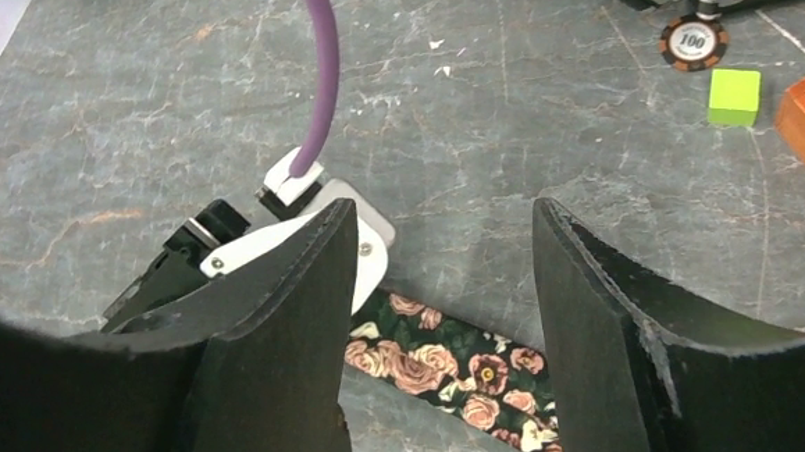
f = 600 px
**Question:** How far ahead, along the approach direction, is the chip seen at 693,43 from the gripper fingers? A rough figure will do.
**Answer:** Approx. 21 centimeters

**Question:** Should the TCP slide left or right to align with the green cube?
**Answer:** Right

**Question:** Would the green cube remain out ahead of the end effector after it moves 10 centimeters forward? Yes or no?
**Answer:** Yes

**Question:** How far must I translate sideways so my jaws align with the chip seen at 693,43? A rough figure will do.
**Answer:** Right: 15 centimeters

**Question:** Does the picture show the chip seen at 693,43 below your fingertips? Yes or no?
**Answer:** No

